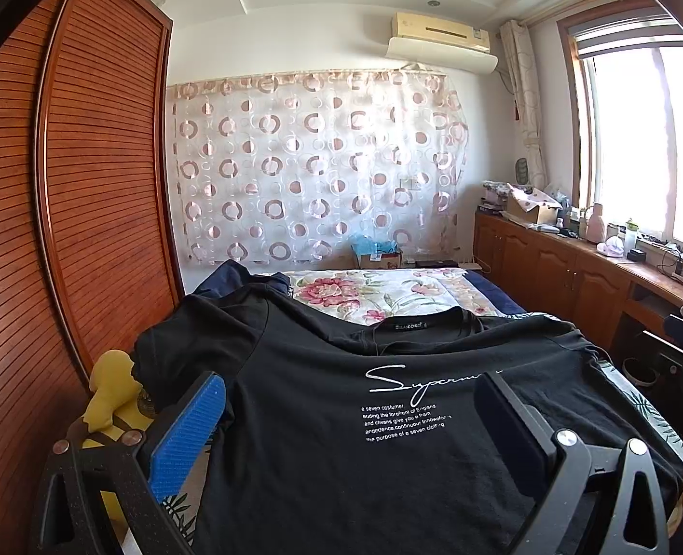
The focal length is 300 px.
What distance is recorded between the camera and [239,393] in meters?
0.293

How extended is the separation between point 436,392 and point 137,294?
41.77 inches

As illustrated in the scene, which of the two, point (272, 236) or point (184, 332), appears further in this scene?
point (272, 236)

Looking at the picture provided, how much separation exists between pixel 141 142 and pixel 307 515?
129.1 centimetres

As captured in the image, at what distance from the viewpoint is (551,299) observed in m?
1.453

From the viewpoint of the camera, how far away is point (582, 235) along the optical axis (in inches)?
55.37

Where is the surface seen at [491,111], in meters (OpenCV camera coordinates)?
(1.223, -1.394, 1.965)

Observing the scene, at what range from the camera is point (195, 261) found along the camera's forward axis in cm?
220.8

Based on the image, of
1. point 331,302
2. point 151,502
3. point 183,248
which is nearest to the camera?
point 151,502

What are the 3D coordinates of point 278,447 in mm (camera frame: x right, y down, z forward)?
(-68, 179, 274)

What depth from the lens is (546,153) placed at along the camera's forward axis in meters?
1.750

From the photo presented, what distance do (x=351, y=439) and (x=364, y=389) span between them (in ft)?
0.260

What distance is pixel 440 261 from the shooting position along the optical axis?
7.416 feet

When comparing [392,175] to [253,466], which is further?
[392,175]

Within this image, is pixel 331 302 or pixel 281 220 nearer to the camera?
pixel 331 302

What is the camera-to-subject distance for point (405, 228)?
224.9cm

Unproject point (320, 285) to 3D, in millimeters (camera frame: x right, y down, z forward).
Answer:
(-103, 39, 1429)

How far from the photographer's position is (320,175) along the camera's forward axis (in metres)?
2.076

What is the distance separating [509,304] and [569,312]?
1.753ft

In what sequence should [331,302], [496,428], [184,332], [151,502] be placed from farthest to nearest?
[331,302]
[184,332]
[496,428]
[151,502]

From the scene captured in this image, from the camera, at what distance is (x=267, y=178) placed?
204.8cm

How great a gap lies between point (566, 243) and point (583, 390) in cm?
139.4

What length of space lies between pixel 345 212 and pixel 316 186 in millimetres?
287
